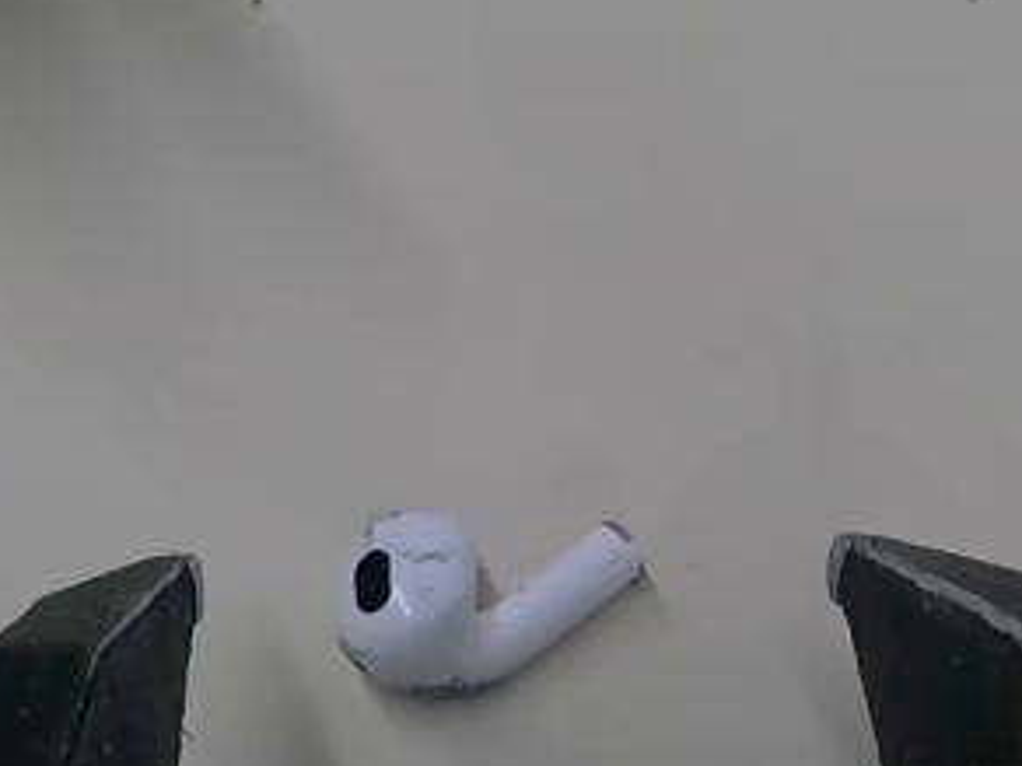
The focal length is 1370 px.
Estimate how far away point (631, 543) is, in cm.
13.7
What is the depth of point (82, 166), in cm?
16.2
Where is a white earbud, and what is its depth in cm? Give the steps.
Pixel: (411, 624)
Opposite edges: (337, 601), (610, 601)
Size in pixels = 610 - 337 = 273 px
Physical size ~ 2.7 cm
Depth = focal length * physical size / size in pixels = 1370 * 2.7 / 273 = 13.5 cm
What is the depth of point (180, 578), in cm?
11.5
